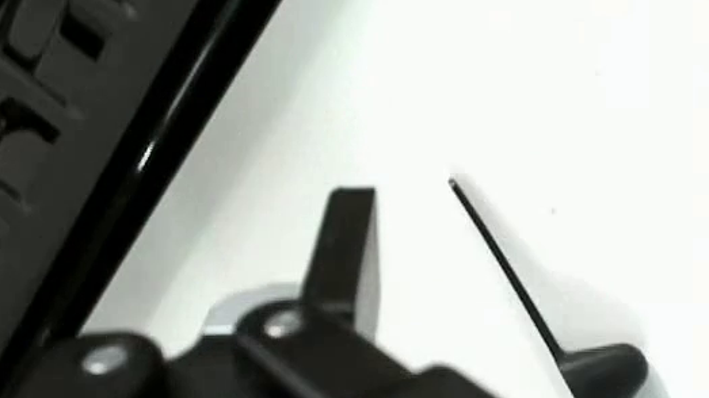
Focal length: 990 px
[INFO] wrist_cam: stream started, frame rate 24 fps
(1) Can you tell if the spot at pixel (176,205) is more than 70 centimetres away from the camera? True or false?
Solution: False.
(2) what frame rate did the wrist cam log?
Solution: 24 fps
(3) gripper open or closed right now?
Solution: Can't tell from this view
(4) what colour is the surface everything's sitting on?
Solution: White
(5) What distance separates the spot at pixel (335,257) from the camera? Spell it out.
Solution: Fourteen centimetres.
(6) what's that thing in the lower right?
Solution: It's a black utensil-like object with a long thin shaft and a rounded, bulbous end.
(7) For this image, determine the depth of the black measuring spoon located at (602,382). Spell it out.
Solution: Thirty-seven centimetres.
